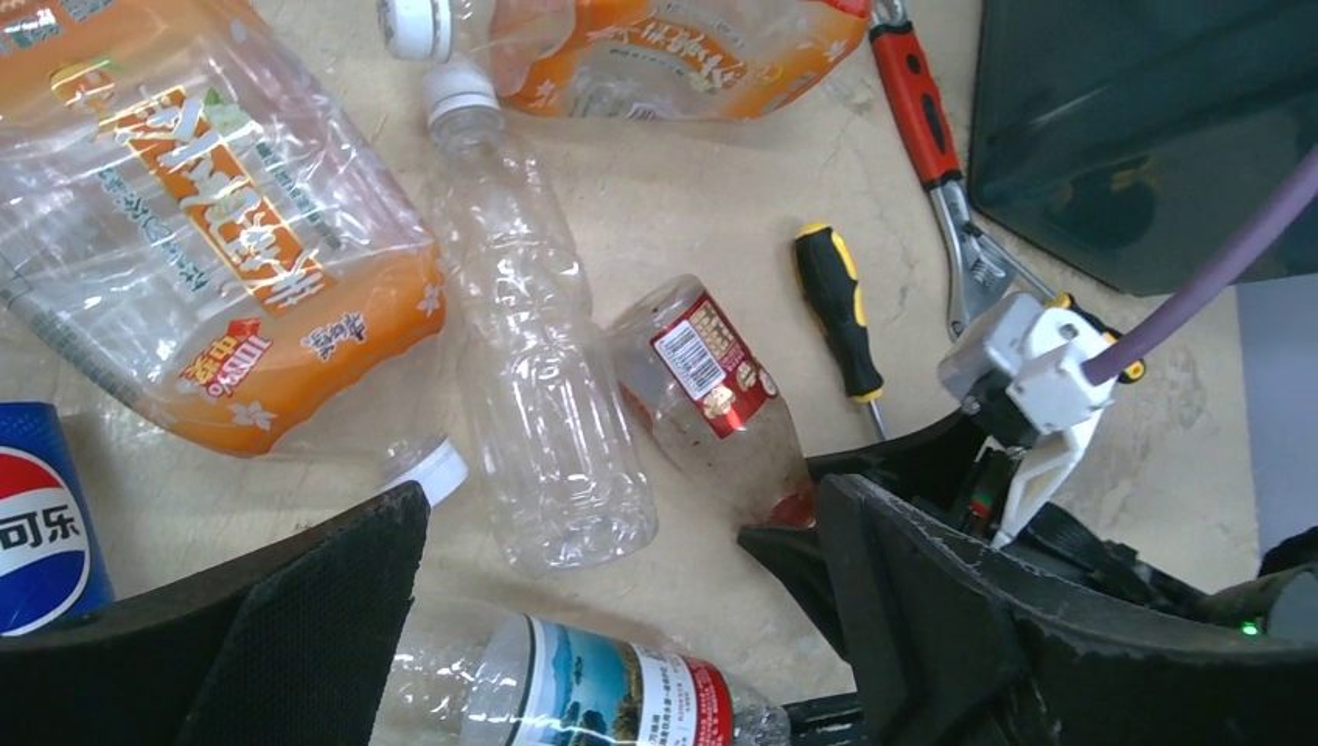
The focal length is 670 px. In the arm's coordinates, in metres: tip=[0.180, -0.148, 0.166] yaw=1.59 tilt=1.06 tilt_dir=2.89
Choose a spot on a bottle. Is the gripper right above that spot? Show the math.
Bottle: at (569, 488)
Spot straight below the gripper: (516, 484)
Offset right in the image ≈ 0.017 m
Offset up in the image ≈ -0.001 m
Image right, in the arm's axes = (cos(yaw), sin(yaw)) = (cos(1.59), sin(1.59)) = (-0.019, 1.000)
Image up, in the arm's axes = (-sin(yaw), cos(yaw)) = (-1.000, -0.019)
Move = offset right × image right + offset up × image up = 0.017 × (-0.019, 1.000) + (-0.001) × (-1.000, -0.019) = (0.001, 0.017) m
Target = tip + move = (0.180, -0.148) + (0.001, 0.017) = (0.181, -0.131) m
Distance to move = √(0.001² + 0.017²) = 0.017 m
Lined up (within 0.02 m)? 0.017 < 0.02, so yes
